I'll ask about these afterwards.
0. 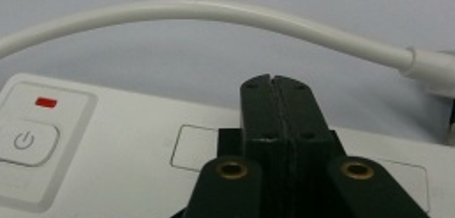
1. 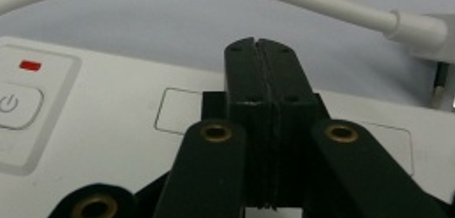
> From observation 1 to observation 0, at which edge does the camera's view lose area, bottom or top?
bottom
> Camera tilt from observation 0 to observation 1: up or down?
down
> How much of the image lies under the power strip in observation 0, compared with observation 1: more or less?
less
